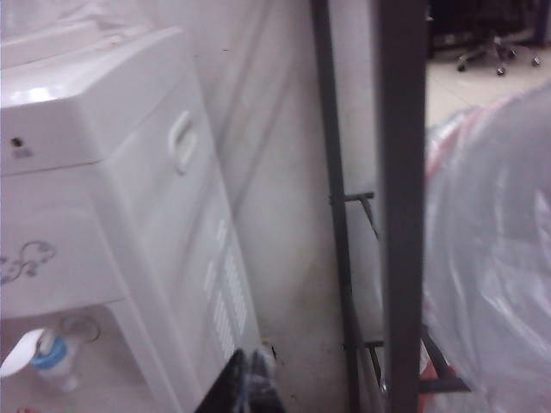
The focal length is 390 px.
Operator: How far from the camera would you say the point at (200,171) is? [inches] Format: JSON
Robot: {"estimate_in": 17.0}
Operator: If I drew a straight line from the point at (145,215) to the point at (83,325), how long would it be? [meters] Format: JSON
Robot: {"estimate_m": 0.126}
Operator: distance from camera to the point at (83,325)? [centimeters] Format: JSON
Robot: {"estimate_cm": 32.3}
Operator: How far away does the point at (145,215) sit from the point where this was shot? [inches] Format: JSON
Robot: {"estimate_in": 10.7}
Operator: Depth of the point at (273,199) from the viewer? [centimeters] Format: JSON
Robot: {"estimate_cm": 56.9}
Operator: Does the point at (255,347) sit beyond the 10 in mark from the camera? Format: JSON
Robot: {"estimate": true}
